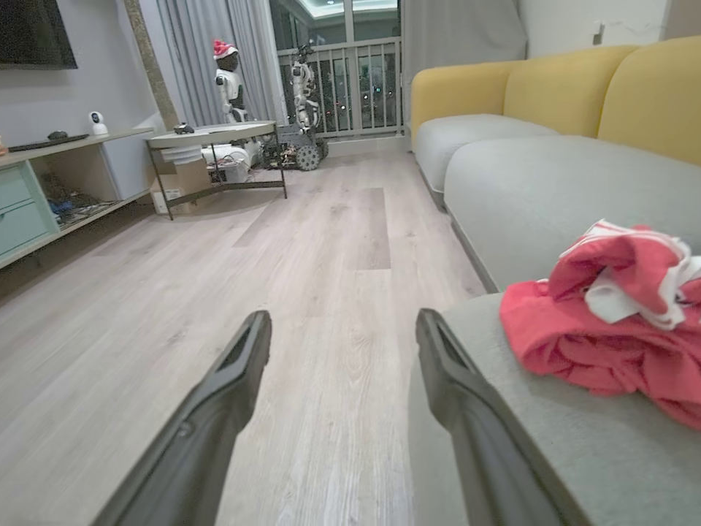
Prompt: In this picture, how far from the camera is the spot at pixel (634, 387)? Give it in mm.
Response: approximately 291 mm

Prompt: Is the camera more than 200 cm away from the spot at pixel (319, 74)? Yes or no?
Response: yes

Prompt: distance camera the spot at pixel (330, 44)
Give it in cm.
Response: approximately 370.1 cm

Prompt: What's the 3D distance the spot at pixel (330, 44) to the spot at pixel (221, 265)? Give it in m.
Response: approximately 3.104 m

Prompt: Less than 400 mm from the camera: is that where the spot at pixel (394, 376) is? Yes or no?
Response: no

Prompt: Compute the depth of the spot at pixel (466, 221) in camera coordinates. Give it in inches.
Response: approximately 52.0 in

